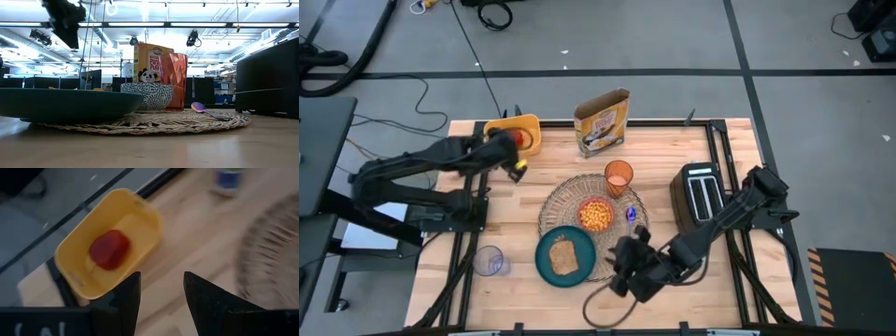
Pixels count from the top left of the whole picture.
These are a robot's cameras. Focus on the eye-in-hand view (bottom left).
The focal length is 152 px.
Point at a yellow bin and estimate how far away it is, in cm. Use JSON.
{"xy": [135, 219], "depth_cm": 35.7}
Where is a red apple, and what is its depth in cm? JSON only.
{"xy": [109, 249], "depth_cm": 27.9}
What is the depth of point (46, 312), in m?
0.034
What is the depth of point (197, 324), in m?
0.083
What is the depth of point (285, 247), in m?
0.277
